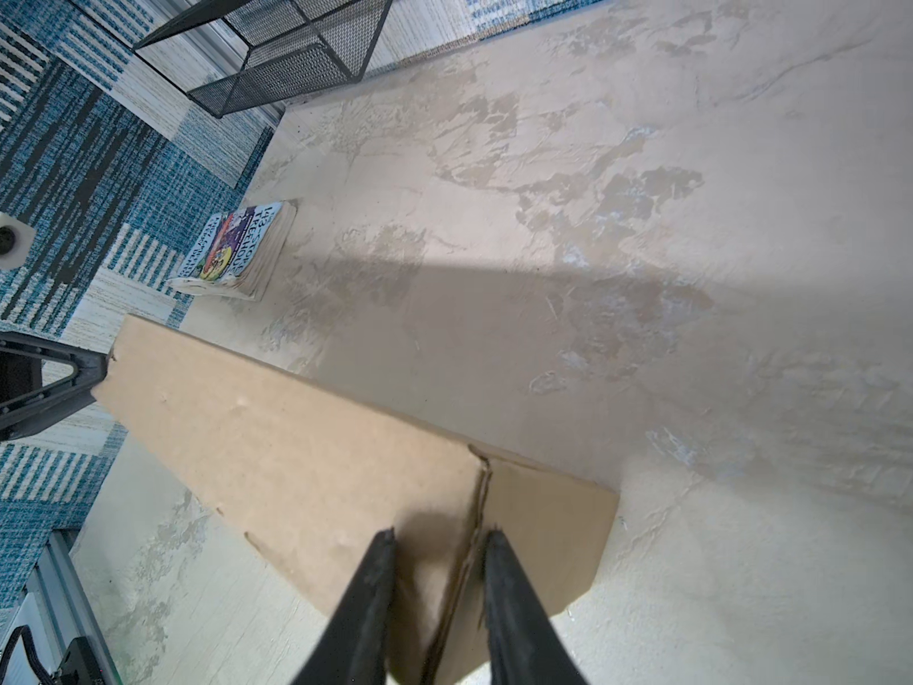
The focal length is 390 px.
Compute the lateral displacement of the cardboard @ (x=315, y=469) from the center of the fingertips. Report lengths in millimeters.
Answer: left by 37 millimeters
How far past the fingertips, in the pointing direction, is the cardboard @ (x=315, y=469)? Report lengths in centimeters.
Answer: 2.8 centimeters
